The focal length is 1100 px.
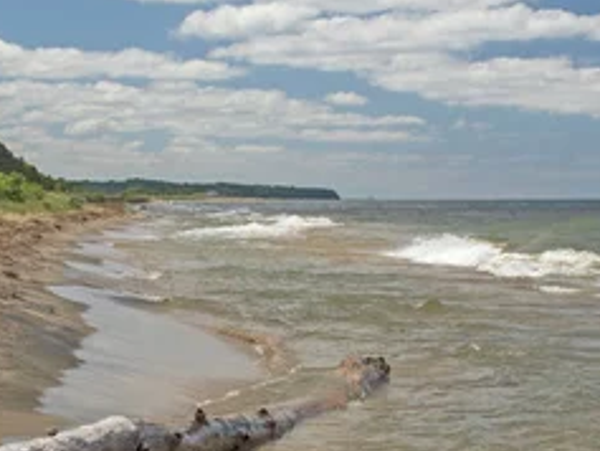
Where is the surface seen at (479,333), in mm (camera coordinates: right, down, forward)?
(3014, 1810, 18438)

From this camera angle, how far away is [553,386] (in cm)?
1318

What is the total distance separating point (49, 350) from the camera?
13.6m

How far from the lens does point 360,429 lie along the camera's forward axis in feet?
36.2

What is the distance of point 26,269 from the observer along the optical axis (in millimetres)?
24038

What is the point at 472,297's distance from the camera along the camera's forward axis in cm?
2541

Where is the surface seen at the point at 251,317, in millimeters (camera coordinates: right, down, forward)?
(-921, 1773, 21017)

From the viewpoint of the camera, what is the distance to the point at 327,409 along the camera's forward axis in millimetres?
11906

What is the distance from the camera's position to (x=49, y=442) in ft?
24.9

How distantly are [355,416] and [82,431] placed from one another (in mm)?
4352

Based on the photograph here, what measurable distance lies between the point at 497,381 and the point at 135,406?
466 cm

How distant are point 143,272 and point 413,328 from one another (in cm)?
1292

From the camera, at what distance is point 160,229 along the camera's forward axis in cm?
6466

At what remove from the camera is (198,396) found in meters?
12.5

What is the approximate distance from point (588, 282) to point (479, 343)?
579 inches

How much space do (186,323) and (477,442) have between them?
9.91 metres

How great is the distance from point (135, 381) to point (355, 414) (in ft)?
9.19

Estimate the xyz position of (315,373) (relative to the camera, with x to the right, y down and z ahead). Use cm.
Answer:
(20, 192, 1415)
